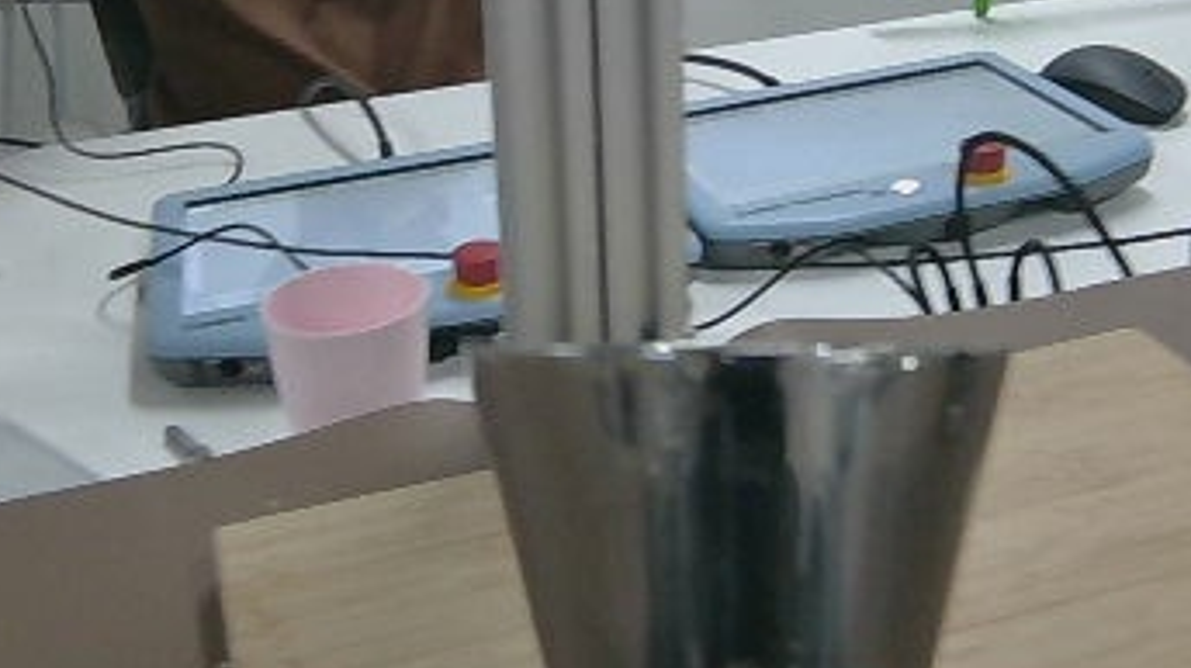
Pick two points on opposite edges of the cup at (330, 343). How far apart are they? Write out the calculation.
True span ≈ 6.9 cm
Edge pixels: (271, 358), (423, 320)
Span in pixels = √((423 - 271)² + (358 - 320)²) = 157 px
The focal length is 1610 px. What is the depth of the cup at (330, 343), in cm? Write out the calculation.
Distance = focal length · true span / span in pixels = 1610 · 6.9 / 157 = 70.8 cm
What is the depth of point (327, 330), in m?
0.768
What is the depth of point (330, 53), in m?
1.585
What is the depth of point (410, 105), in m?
1.241
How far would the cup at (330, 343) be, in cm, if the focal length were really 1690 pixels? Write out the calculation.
Distance = focal length · true span / span in pixels = 1690 · 6.9 / 157 = 74.3 cm
